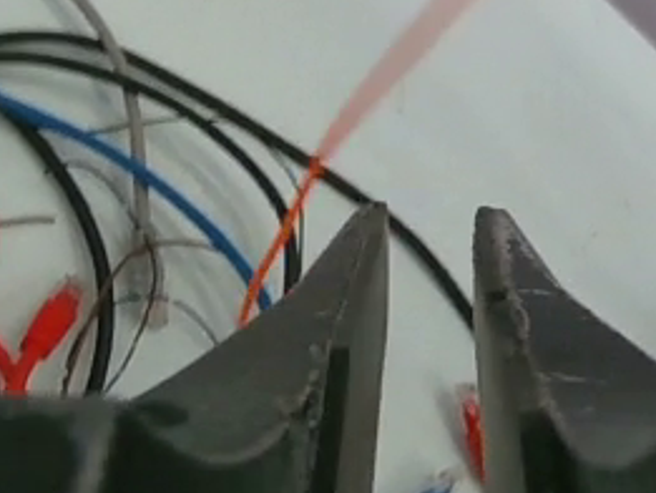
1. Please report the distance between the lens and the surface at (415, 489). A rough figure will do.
Depth: 42 cm.
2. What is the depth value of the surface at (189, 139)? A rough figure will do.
47 cm or so.
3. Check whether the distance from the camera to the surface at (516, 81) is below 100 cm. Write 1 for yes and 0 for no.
1
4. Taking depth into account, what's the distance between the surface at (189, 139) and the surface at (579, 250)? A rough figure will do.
22 cm or so.
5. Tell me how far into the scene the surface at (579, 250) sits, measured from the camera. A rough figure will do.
It's roughly 54 cm from the lens.
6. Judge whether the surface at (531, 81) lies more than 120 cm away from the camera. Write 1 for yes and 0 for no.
0
